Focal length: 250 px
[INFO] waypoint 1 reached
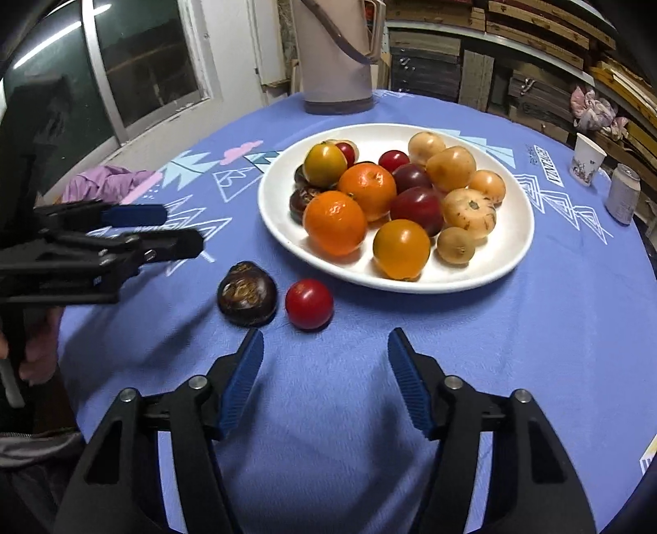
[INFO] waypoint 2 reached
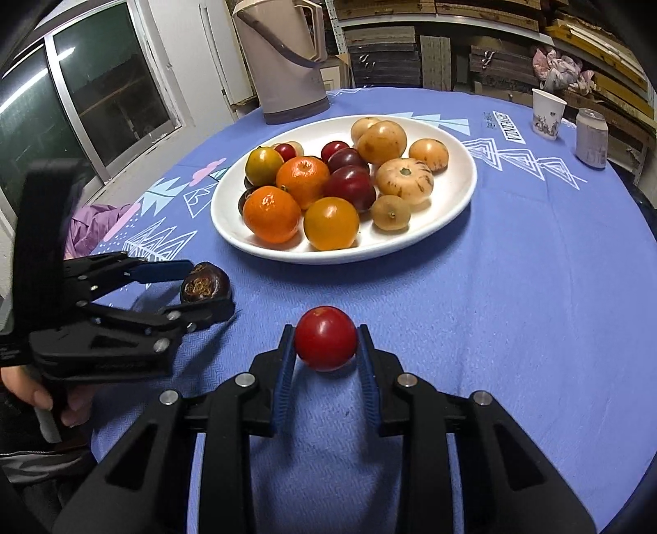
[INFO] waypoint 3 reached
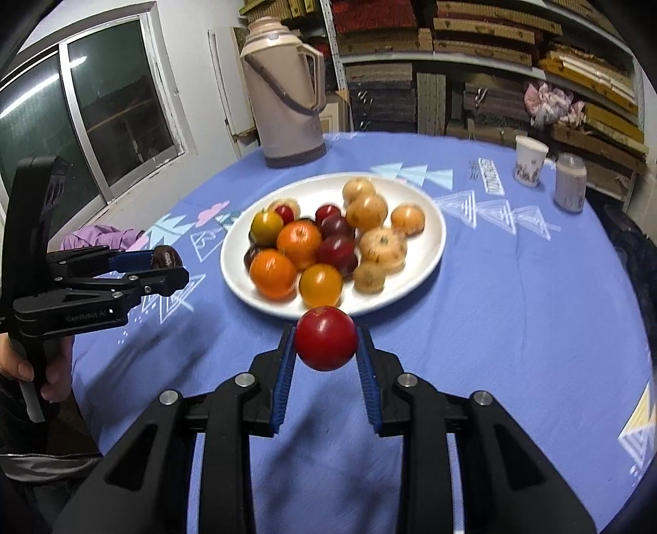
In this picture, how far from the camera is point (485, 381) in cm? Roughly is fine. Depth: 15 cm.
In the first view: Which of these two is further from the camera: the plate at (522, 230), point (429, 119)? Point (429, 119) is the farther one.
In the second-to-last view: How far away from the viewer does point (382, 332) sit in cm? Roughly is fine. Estimated at 14 cm.
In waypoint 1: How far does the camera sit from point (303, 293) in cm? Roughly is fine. Approximately 15 cm.
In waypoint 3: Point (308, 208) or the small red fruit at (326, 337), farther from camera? Point (308, 208), it's more distant.
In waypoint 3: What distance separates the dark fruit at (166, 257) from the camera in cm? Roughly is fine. It's roughly 17 cm from the lens.
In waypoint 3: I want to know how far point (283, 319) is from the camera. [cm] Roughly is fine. 24 cm, roughly.
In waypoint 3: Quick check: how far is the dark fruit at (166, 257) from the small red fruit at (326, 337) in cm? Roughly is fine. The distance is about 15 cm.
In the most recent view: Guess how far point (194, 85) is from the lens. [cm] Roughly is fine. About 105 cm.
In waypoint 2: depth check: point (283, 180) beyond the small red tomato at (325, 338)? yes
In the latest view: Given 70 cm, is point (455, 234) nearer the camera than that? yes
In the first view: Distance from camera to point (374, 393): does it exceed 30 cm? no
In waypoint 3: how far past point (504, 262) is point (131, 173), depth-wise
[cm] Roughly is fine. Close to 77 cm.
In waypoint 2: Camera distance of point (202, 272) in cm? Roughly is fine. I'd estimate 18 cm.
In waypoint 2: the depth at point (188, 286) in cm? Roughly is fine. That's 17 cm.
